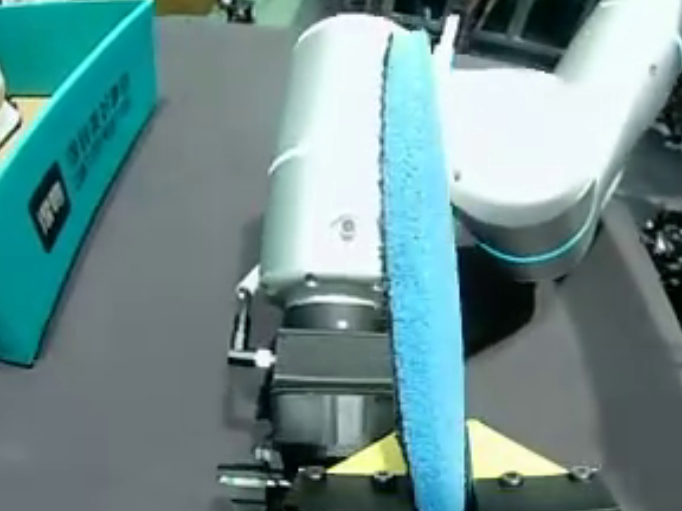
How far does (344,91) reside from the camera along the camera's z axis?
0.288 meters

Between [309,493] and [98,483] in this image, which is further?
[98,483]

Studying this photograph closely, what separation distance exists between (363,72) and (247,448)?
10.36 inches

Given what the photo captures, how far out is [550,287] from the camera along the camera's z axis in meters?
0.463

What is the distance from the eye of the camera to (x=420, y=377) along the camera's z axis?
0.278ft

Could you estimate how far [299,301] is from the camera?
0.263 m

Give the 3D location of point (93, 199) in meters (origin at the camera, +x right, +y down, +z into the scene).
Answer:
(-0.248, -0.051, 0.451)

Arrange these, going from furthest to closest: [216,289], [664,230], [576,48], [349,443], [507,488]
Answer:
[664,230] > [216,289] > [576,48] > [349,443] > [507,488]

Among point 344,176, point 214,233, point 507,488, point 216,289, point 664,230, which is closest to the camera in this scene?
point 507,488

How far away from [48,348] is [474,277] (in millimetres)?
392

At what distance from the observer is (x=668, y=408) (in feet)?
1.232

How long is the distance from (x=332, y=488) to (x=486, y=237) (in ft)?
0.823

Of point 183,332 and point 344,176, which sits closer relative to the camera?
point 344,176

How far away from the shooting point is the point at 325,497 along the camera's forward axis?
0.284 feet

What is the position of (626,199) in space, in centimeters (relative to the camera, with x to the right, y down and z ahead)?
(115.0, -22.9, 179.8)

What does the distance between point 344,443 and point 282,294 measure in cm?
9.8

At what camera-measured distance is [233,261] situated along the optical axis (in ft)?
1.468

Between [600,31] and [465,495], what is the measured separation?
0.381 meters

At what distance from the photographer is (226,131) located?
1.866 ft

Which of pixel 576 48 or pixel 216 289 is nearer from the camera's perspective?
pixel 576 48

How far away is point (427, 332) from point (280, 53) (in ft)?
2.340

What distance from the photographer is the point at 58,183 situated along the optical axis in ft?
1.225

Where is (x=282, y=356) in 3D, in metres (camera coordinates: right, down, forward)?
(-0.028, 0.046, 0.229)
